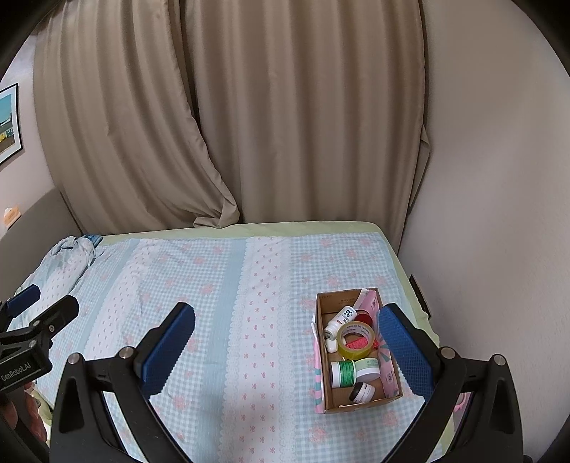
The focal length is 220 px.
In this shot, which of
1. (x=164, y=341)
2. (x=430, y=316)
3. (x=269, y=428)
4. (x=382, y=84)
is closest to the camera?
(x=164, y=341)

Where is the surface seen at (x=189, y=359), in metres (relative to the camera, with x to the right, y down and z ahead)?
(-0.268, 0.325, 0.513)

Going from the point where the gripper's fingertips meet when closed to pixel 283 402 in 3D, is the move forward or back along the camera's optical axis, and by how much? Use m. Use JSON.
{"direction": "forward", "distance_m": 0.296}

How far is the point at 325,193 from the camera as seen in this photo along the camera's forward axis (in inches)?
38.37

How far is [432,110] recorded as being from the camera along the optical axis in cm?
57.4

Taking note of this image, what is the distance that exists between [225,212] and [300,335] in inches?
25.39

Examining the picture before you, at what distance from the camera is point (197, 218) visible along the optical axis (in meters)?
1.041

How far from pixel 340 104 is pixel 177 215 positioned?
94.9 cm

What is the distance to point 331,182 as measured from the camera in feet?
3.068

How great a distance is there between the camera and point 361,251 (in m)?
0.794

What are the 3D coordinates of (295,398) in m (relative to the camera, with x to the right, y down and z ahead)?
(0.026, 0.373, 0.433)

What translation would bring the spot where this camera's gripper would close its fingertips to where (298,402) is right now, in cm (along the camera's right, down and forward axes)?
(3.1, 34.3, 29.5)

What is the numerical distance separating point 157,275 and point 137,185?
0.552 meters

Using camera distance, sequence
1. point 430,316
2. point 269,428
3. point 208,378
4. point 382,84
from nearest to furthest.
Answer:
1. point 269,428
2. point 208,378
3. point 382,84
4. point 430,316

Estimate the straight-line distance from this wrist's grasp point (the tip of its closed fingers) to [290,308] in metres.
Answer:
0.538

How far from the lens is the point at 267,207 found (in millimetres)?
1027

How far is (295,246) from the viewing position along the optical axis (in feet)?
2.779

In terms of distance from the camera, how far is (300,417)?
393 mm

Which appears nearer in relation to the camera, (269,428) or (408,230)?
(269,428)

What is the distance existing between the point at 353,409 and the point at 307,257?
1.784 feet

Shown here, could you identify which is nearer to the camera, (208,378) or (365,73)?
(208,378)

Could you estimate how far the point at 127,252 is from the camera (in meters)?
0.881

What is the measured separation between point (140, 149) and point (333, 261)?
1038 millimetres

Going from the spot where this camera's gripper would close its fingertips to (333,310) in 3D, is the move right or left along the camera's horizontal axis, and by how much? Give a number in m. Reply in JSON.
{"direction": "right", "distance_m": 0.140}

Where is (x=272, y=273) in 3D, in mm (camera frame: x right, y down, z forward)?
(-42, 101, 754)

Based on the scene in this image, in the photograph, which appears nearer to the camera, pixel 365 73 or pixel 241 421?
pixel 241 421

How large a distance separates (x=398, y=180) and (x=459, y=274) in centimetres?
48.4
